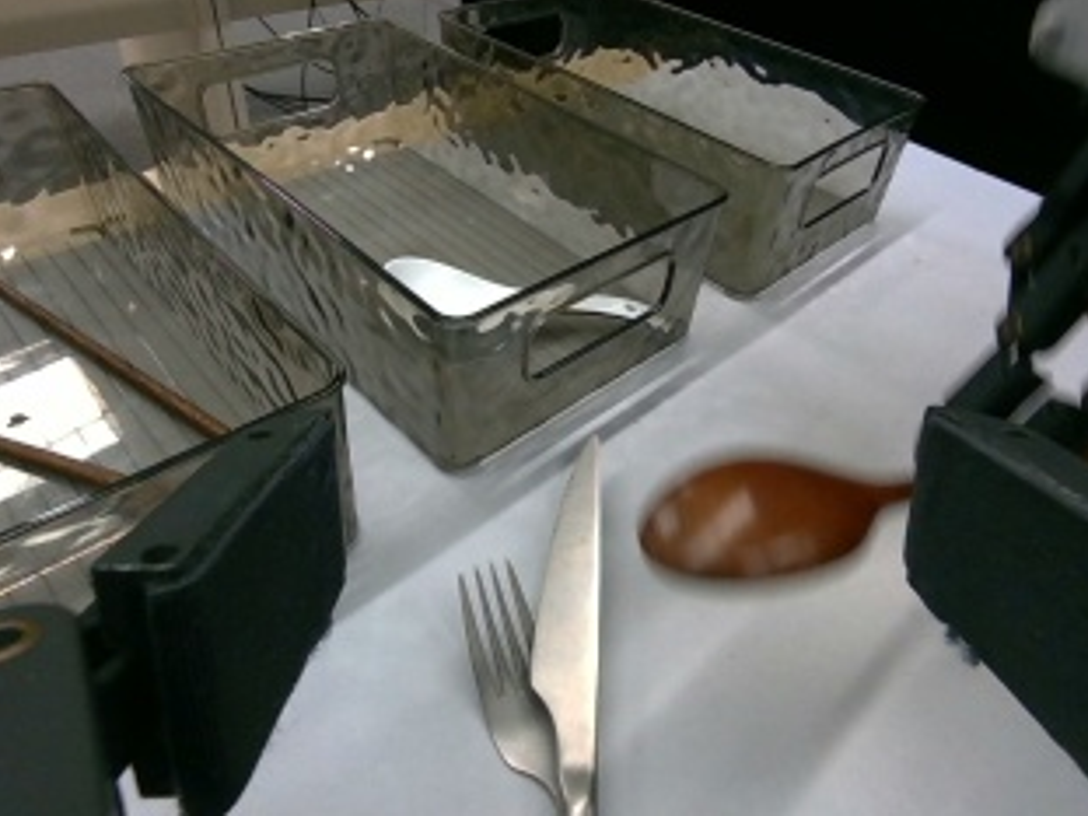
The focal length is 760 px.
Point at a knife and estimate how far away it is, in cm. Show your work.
Position in the image: (571, 621)
Edge pixels: (537, 625), (596, 627)
Apparent size = sqrt((596 - 537)**2 + (627 - 625)**2) = 59 px
Real size ~ 1.9 cm
Distance from the camera = focal length * real size / apparent size = 760 * 1.9 / 59 = 24.5 cm
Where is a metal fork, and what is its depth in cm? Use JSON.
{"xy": [509, 674], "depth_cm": 23.1}
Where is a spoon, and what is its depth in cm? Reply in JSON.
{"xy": [764, 513], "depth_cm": 19.1}
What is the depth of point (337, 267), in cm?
28.2
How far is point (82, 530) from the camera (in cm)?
18.4
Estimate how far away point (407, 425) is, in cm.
30.1
